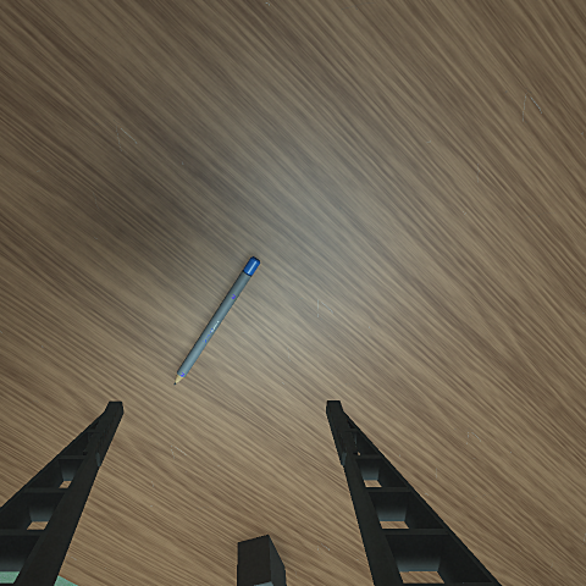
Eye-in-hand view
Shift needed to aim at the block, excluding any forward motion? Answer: 2.3 centimetres to the right, then 23.7 centimetres down.
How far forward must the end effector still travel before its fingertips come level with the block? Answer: 7.3 centimetres.
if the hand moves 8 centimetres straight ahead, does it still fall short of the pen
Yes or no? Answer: Yes.
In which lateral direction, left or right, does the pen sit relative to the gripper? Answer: Left.
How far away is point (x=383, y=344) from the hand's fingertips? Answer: 16.1 centimetres.
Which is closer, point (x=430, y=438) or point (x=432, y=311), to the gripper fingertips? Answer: Point (x=432, y=311).
